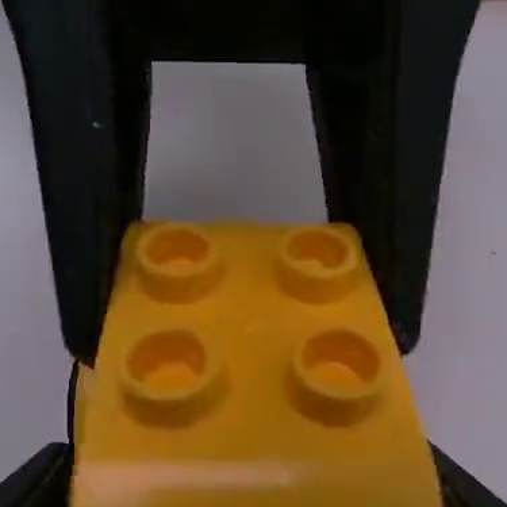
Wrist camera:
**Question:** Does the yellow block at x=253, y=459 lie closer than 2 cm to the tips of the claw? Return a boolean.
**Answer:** False

